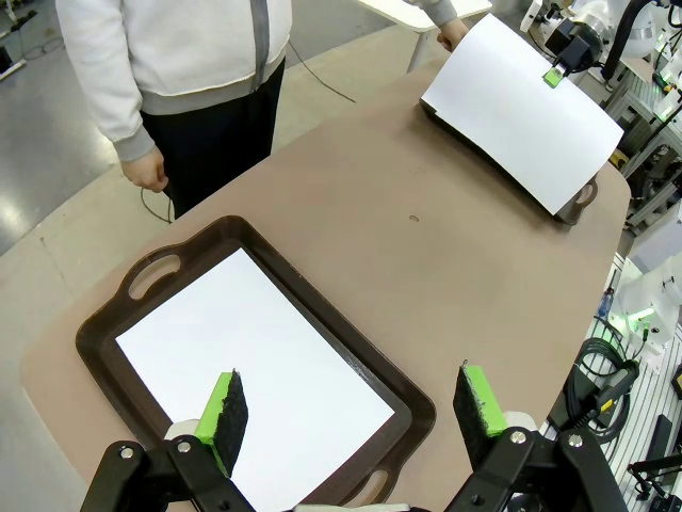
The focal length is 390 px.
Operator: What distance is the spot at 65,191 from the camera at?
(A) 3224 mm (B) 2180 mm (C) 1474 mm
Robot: C
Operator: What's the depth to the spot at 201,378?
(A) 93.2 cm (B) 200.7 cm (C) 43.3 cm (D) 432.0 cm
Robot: C
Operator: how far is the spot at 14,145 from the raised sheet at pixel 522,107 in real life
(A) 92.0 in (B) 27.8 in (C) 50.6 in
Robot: A
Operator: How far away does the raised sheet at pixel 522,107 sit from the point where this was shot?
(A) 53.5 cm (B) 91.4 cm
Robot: A
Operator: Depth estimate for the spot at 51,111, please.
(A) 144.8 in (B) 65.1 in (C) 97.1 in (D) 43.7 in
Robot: B
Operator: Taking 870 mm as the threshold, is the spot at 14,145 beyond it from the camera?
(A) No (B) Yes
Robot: B
